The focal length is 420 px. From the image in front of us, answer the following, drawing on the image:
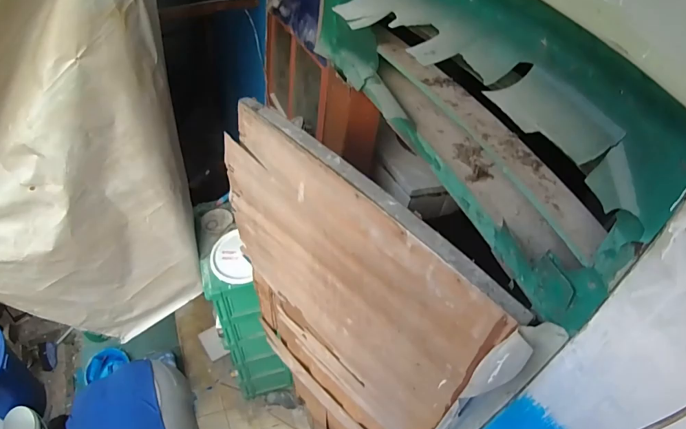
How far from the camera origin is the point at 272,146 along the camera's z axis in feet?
2.99

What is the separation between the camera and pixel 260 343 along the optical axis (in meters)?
2.12

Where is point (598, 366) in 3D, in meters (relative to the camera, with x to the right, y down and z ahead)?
(0.341, 0.190, 0.461)

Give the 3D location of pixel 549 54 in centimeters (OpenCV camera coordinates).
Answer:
(25.4, -21.5, 46.6)

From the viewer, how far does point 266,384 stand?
7.855 ft

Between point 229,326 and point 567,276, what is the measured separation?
68.29 inches

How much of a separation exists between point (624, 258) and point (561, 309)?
0.453 ft

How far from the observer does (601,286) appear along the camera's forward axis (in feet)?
1.48

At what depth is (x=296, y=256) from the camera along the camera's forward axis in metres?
1.01

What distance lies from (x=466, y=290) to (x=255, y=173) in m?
0.58

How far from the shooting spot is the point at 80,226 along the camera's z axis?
1.29 metres

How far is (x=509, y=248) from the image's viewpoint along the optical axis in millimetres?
627

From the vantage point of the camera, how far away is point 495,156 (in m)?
0.63

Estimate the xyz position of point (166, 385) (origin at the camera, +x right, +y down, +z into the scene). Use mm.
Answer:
(-735, 663, 1511)

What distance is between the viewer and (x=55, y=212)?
120.5 cm

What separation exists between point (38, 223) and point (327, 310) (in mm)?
1076
